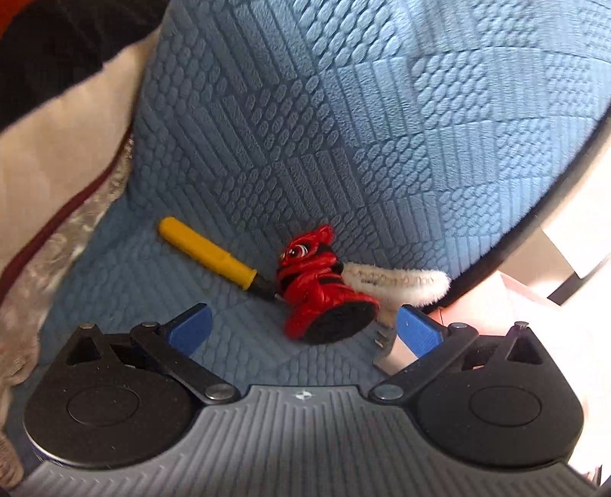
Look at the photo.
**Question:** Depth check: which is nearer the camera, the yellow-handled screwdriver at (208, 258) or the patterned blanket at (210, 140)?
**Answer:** The patterned blanket

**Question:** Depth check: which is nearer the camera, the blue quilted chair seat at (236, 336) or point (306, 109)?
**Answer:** Point (306, 109)

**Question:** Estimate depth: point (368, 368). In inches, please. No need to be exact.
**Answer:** 10 in

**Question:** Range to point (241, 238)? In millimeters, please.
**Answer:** 244 mm

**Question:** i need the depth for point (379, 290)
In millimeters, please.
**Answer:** 272 mm

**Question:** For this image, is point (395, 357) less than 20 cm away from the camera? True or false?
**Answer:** False

